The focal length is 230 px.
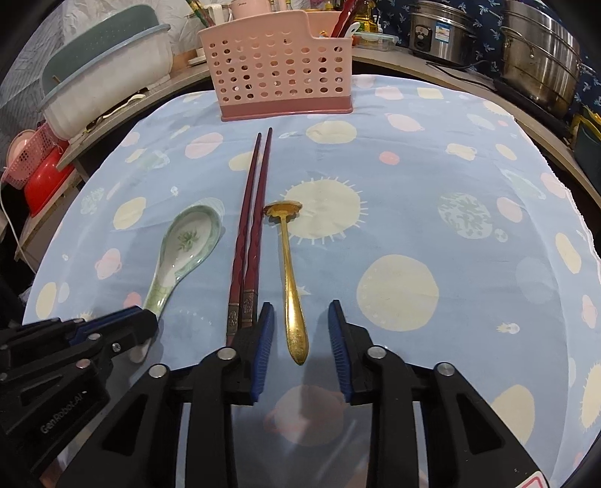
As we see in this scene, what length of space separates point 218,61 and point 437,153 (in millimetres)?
283

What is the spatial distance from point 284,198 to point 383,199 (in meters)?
0.077

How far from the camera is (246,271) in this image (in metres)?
0.143

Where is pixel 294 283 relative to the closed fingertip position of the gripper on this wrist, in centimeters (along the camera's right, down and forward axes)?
(-0.6, -1.8, 0.9)

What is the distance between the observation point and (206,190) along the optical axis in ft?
0.651

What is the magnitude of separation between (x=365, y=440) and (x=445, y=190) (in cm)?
19.1

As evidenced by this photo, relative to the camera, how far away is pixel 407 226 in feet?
0.503

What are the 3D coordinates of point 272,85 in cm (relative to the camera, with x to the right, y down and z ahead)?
(-3.7, -20.9, 23.5)

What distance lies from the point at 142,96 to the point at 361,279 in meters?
0.597

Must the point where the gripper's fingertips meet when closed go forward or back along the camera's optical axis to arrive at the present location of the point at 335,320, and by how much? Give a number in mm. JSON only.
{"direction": "back", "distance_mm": 24}

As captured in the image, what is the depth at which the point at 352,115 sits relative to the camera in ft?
0.814

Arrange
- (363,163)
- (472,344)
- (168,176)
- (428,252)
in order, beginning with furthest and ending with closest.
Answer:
(168,176)
(363,163)
(428,252)
(472,344)

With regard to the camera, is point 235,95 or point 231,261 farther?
point 235,95

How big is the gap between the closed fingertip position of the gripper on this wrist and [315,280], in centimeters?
2.3

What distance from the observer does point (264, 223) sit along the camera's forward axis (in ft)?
0.548

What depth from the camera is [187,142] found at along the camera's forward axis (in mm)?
258

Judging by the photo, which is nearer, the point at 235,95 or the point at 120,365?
the point at 120,365

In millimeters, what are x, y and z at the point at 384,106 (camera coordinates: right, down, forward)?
(113, -201, 262)

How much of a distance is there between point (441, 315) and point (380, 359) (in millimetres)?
68

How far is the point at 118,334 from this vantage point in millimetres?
90

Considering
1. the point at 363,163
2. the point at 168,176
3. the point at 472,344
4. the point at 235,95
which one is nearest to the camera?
the point at 472,344

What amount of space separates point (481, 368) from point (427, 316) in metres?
0.050

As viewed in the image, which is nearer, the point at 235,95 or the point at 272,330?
the point at 272,330

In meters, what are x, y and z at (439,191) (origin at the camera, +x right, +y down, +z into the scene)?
(0.116, -0.052, 0.168)

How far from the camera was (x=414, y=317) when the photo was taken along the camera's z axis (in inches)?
4.67

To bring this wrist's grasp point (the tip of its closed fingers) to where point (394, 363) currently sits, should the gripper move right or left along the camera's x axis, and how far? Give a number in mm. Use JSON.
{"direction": "right", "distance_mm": 31}

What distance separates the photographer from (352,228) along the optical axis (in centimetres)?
15.8
